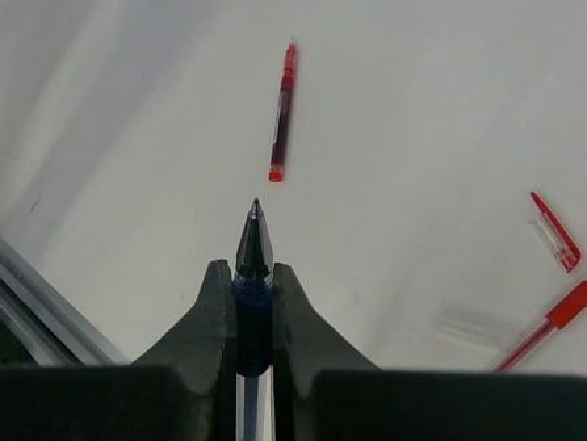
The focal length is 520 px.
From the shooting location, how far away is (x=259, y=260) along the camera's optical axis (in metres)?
0.108

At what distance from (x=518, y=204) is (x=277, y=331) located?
0.265m

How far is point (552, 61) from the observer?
339 mm

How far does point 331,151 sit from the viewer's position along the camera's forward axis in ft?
1.224

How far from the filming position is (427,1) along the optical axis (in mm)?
382

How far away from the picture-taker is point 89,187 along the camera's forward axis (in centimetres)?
44.2

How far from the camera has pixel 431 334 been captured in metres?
0.316

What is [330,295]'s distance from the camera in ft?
1.126

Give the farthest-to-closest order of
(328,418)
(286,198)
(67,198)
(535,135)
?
1. (67,198)
2. (286,198)
3. (535,135)
4. (328,418)

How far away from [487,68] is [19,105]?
441 mm

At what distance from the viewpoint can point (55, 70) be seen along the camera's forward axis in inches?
19.76

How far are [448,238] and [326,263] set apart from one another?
8.0cm

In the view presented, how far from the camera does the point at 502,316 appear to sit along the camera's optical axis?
0.306m

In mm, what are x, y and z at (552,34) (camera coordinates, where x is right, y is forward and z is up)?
(170, 344, 123)

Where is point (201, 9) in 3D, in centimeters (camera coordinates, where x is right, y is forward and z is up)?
(-8.3, 45.7, 19.1)

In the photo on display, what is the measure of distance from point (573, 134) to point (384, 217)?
0.408ft

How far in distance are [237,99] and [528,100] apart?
21.3 centimetres

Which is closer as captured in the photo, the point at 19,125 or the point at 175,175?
the point at 175,175

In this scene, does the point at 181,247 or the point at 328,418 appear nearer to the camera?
the point at 328,418

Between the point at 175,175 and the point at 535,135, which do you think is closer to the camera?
the point at 535,135

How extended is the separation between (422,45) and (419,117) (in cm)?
5.8

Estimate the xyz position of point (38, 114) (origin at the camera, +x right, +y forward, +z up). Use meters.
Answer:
(-0.253, 0.492, 0.105)

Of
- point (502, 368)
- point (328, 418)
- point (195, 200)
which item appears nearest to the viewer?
point (328, 418)
